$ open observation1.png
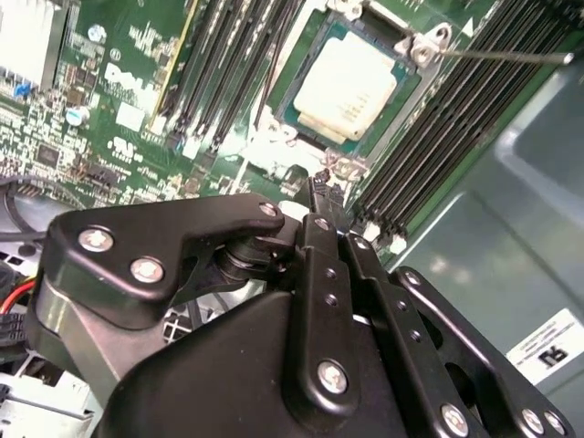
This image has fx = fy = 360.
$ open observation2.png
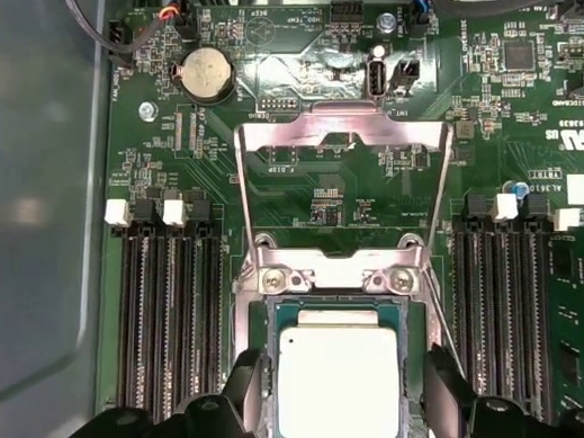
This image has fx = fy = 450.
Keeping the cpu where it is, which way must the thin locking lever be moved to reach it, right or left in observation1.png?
Left.

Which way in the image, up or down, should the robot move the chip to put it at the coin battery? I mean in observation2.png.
Up.

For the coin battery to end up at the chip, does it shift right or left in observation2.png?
Right.

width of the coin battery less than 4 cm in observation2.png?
Yes.

